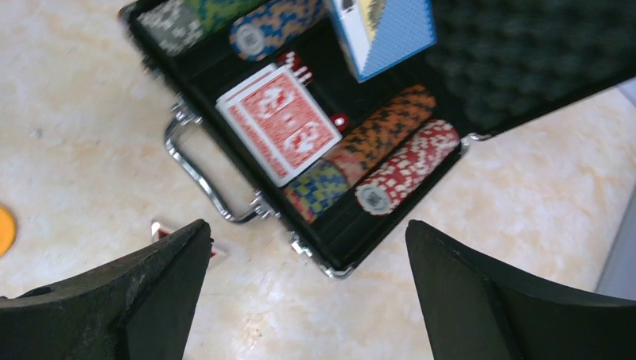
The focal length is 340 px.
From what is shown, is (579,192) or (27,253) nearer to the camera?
(27,253)

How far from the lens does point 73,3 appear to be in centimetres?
30.2

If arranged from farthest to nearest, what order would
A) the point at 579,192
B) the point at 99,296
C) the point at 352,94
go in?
the point at 579,192, the point at 352,94, the point at 99,296

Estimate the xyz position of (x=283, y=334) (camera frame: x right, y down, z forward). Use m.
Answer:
(-0.032, 0.144, 0.319)

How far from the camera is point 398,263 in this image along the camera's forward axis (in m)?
0.364

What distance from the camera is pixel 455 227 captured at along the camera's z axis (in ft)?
1.285

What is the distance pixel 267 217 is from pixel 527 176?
0.341m

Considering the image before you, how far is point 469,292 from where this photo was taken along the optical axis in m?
0.090

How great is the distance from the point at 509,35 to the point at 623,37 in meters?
0.077

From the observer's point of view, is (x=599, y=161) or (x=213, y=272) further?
(x=599, y=161)

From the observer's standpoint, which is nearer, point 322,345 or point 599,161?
point 322,345

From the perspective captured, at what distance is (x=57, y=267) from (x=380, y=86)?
0.340 meters

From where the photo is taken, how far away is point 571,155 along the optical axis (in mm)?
463

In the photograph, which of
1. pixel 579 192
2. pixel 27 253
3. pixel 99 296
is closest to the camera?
pixel 99 296

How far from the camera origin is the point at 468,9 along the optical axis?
304mm

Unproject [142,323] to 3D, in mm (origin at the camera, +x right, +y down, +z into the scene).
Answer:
(-46, 38, 90)

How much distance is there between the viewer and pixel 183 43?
0.291 m

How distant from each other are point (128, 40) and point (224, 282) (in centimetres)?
23.7

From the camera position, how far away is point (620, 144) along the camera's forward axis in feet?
1.628

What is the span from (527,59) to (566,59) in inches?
1.13

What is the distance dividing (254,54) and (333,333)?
279 mm

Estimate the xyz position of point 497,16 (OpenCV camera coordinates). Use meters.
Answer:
(0.154, -0.141, 0.292)

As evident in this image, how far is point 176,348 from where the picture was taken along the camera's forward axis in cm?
11.2
